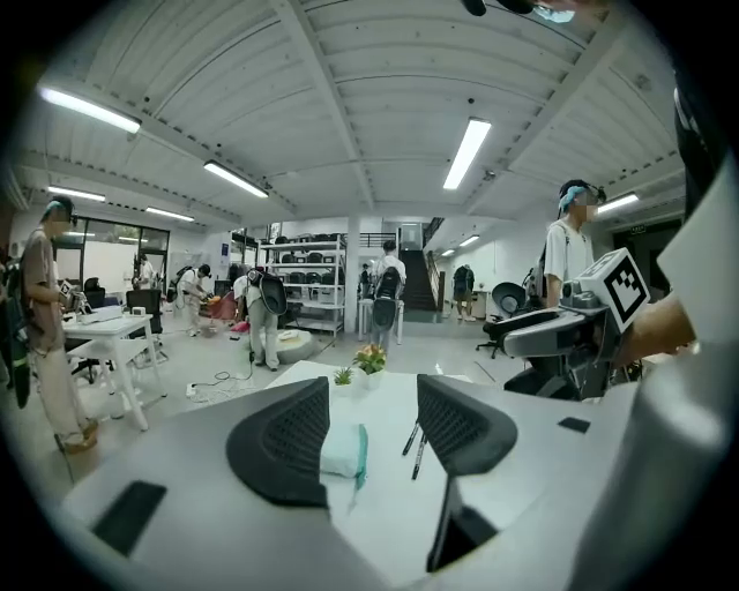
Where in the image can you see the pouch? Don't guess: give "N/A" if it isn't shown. (344, 450)
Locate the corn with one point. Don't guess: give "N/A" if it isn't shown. N/A
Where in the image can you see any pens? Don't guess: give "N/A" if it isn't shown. (409, 443)
